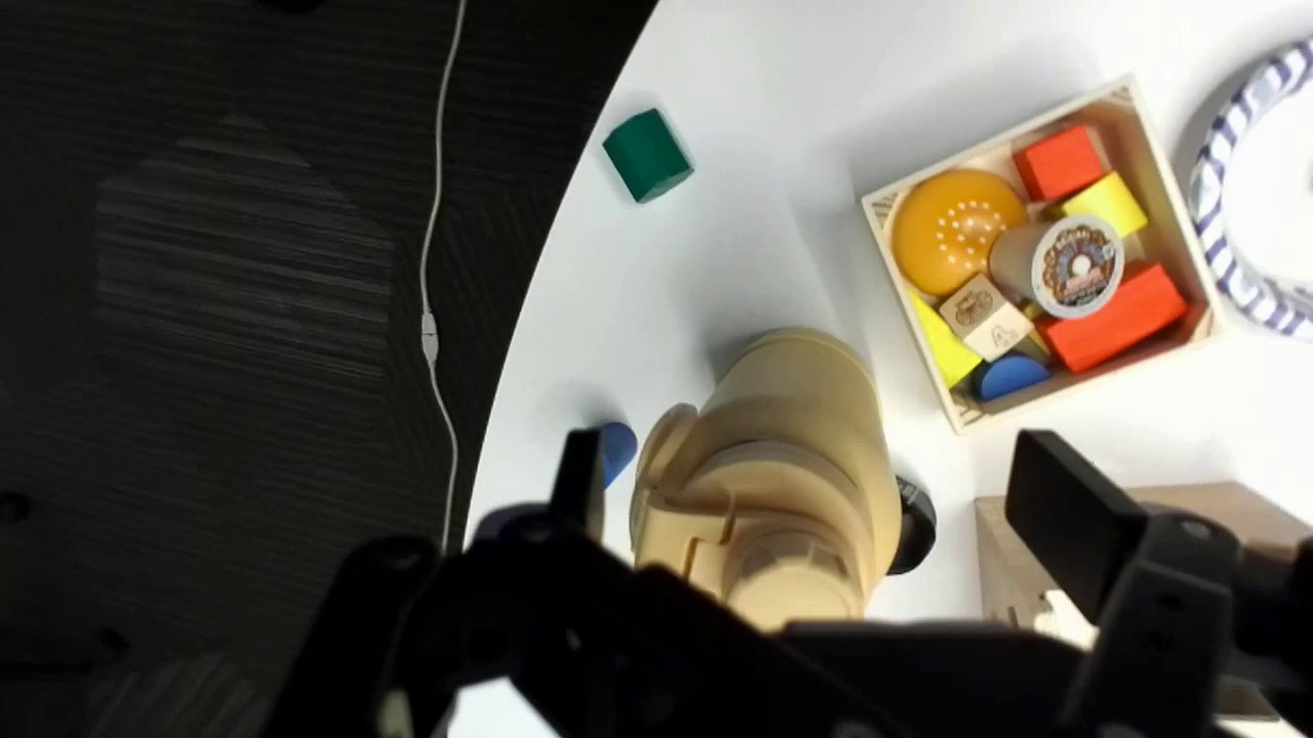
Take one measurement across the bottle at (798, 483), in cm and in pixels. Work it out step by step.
True size: about 9.3 cm
Edges: (663, 414), (900, 535)
Size in pixels = sqrt((900 - 663)^2 + (535 - 414)^2) = 266 px
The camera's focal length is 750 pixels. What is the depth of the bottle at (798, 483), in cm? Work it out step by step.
Distance from the camera = focal length * true size / size in pixels = 750 * 9.3 / 266 = 26.2 cm
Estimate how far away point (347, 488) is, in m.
1.598
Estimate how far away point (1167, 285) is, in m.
0.379
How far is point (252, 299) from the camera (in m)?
1.565
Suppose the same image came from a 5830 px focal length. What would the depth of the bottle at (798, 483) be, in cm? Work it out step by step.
Distance from the camera = focal length * true size / size in pixels = 5830 * 9.3 / 266 = 203.8 cm
